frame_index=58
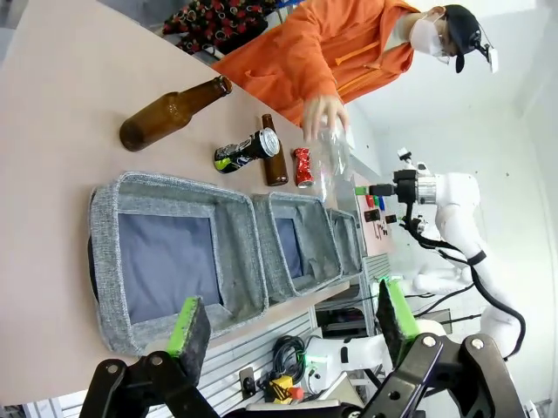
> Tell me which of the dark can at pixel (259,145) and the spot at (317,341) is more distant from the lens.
The spot at (317,341).
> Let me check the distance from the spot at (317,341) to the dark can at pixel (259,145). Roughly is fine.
About 0.8 meters.
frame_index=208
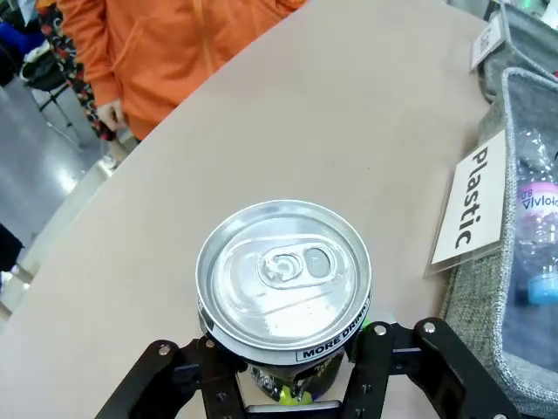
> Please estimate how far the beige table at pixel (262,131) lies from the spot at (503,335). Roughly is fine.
About 0.3 meters.
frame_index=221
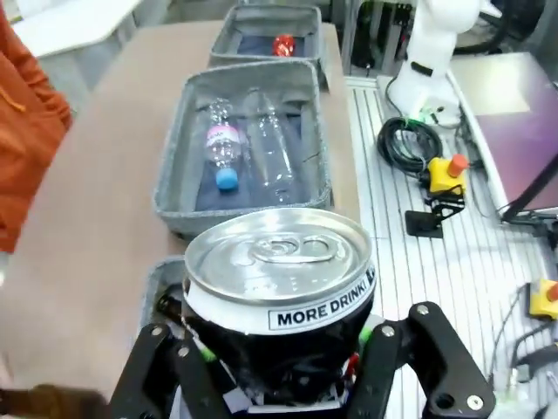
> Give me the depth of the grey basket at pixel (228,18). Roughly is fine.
About 0.7 meters.
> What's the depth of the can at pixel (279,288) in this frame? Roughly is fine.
About 0.1 meters.
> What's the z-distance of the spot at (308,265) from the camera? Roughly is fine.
About 0.1 meters.
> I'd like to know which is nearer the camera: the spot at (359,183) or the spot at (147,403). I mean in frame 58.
The spot at (147,403).
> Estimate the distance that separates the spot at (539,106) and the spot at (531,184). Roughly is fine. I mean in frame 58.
About 0.9 meters.
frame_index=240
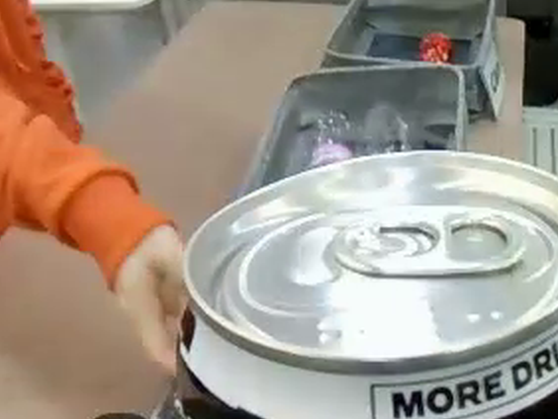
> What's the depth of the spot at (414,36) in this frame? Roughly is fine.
About 1.1 meters.
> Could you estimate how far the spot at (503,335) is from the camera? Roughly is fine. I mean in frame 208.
About 0.2 meters.
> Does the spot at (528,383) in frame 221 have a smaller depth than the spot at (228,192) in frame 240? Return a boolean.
True
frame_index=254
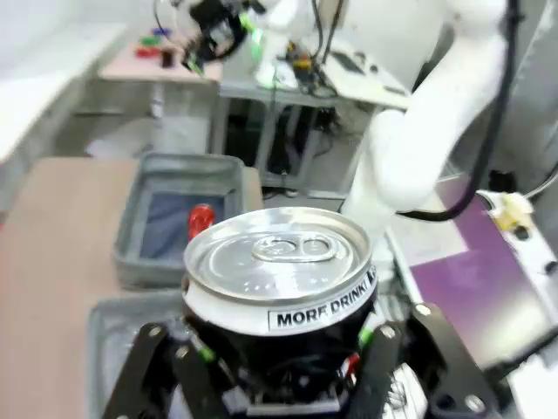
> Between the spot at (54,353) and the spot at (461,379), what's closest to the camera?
The spot at (461,379).
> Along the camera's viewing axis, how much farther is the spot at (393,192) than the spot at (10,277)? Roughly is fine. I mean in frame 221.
About 0.3 meters.
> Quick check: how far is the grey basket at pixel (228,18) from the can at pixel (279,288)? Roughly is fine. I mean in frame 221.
About 0.8 meters.
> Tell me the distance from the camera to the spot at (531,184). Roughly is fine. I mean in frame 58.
About 2.6 meters.
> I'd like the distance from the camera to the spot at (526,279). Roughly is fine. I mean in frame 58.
About 2.6 meters.
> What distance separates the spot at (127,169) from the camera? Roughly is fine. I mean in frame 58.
About 0.4 meters.
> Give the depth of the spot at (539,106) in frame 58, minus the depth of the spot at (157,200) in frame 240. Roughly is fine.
1.4 meters.
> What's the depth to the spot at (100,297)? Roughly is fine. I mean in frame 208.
About 0.2 meters.
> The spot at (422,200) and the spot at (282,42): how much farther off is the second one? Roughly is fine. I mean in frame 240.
About 1.1 meters.
